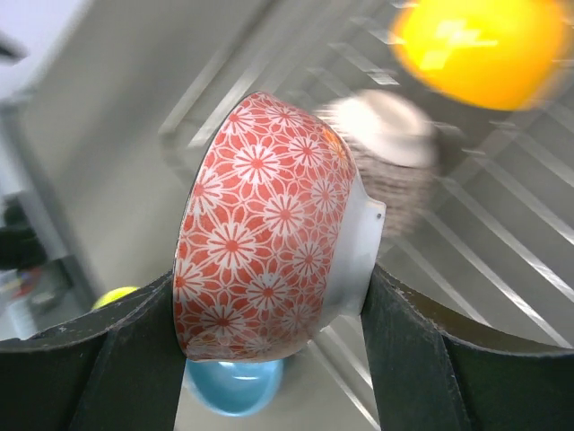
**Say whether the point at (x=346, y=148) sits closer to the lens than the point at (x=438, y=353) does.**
No.

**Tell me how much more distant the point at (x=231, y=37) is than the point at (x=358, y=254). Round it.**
Approximately 30 centimetres.

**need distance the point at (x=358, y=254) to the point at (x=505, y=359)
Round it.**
Approximately 7 centimetres.

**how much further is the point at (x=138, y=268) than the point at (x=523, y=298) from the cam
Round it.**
Approximately 17 centimetres.

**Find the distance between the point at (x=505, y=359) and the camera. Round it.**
Approximately 5 centimetres.

